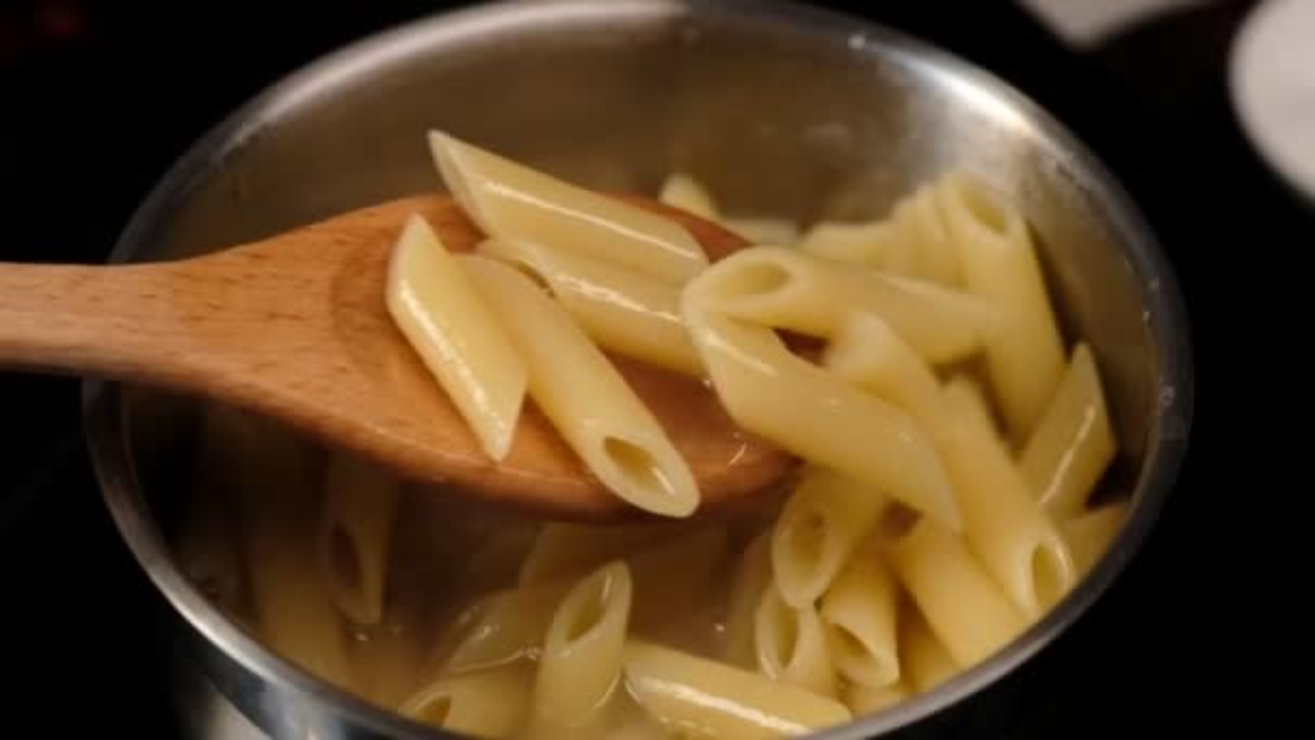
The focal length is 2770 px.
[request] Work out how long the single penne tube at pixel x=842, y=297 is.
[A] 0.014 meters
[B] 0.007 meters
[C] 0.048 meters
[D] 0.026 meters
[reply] C
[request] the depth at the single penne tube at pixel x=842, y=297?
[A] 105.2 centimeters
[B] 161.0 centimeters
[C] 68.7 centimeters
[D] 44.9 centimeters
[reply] D
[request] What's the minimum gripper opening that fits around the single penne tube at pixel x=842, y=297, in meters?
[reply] 0.011 meters
